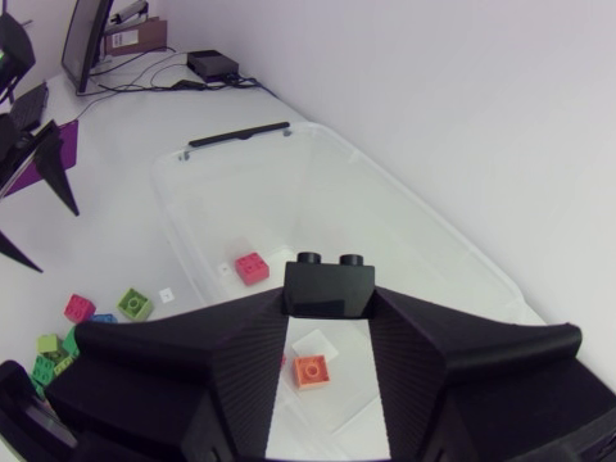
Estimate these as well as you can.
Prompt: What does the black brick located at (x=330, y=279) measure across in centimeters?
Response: ~1.9 cm

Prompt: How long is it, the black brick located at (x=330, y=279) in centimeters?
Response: ~3.1 cm

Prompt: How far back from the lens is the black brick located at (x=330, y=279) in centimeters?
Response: ~9.9 cm

